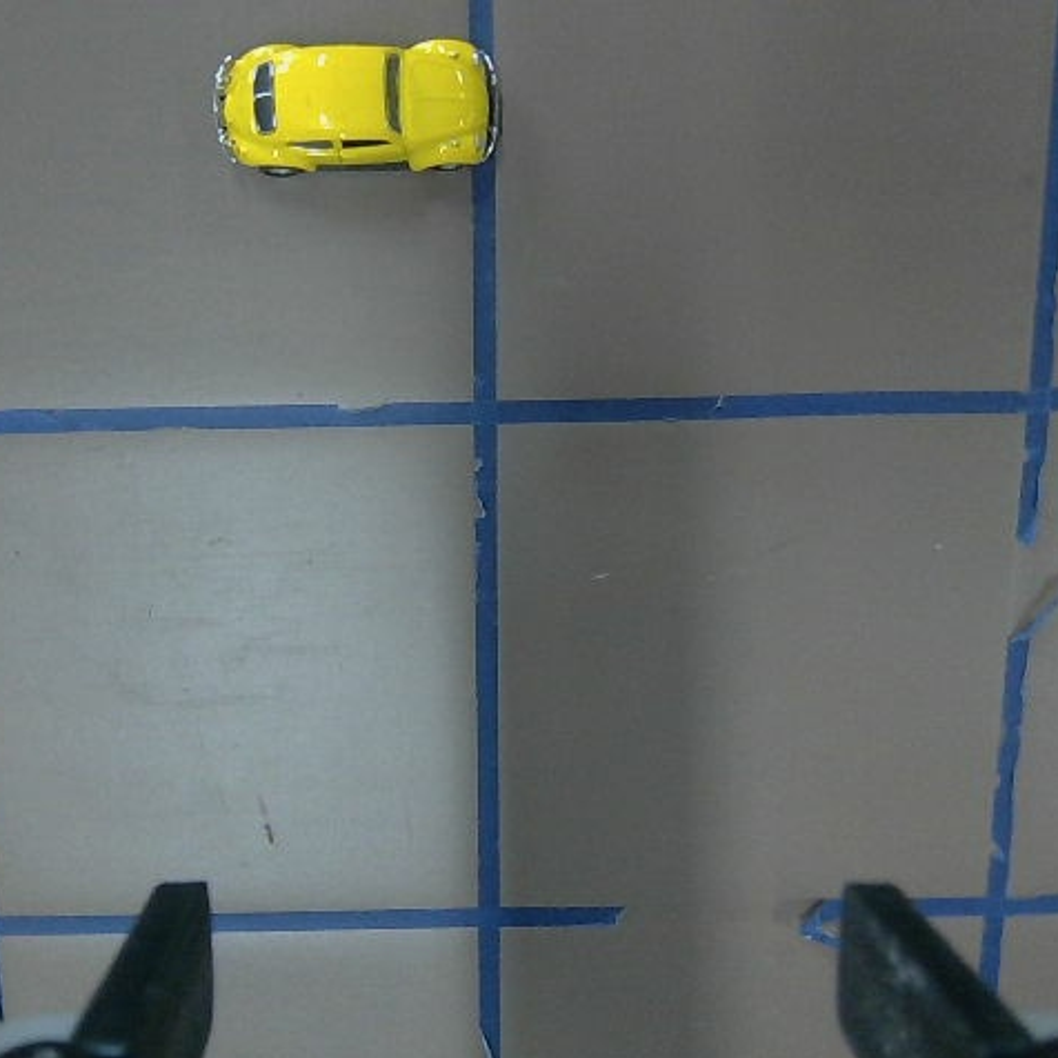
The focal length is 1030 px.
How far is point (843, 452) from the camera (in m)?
0.456
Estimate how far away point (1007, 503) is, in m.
0.460
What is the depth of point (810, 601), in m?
0.468
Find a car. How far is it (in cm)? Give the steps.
Location: (356, 107)
Endpoints: (216, 113), (496, 102)
Apparent size = √((496 - 216)² + (113 - 102)²) = 280 px
True size ≈ 11.3 cm
Depth = focal length × true size / apparent size = 1030 × 11.3 / 280 = 41.6 cm
